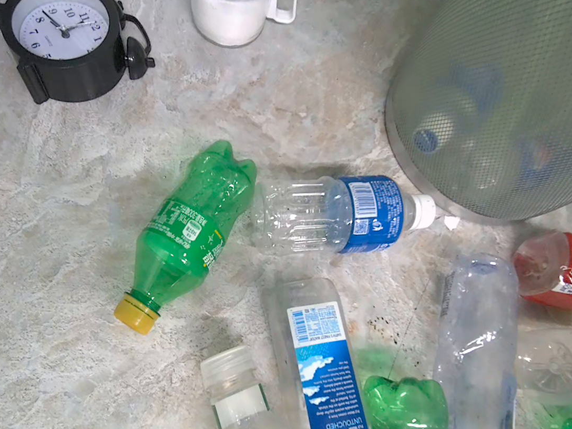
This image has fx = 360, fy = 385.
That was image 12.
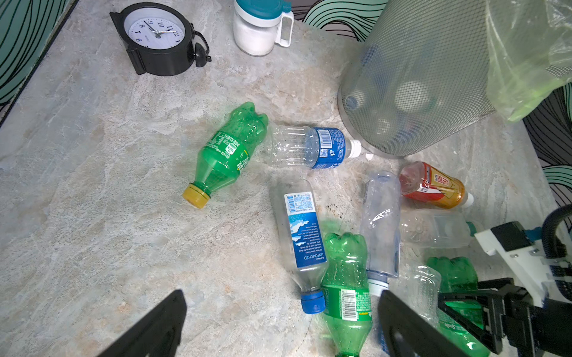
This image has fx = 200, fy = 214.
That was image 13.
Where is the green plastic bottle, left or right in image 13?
right
